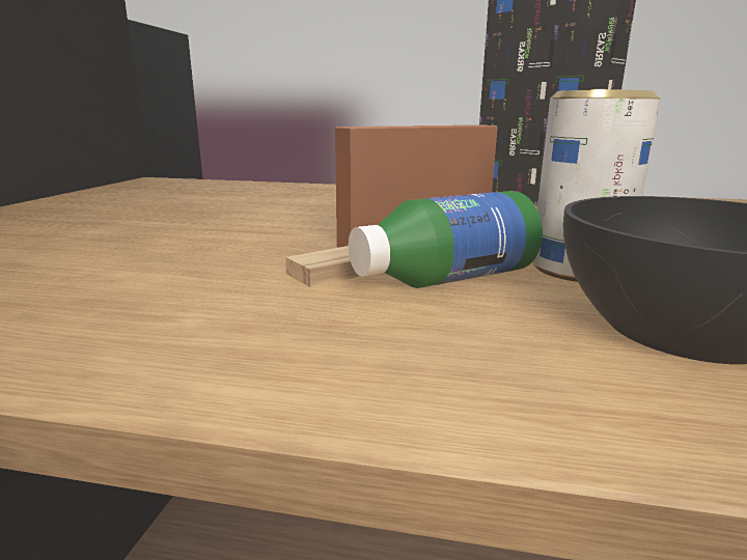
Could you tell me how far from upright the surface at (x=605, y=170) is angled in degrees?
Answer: 0°.
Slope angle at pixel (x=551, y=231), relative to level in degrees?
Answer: 90°.
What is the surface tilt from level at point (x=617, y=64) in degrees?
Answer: 90°.
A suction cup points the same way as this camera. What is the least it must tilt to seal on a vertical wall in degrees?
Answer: 19°.
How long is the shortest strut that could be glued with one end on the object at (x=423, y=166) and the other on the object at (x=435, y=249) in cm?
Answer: 5.8 cm.
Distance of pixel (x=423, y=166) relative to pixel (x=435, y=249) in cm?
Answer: 14.2 cm.
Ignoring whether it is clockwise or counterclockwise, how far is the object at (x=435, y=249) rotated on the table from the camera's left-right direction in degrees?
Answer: 29°.
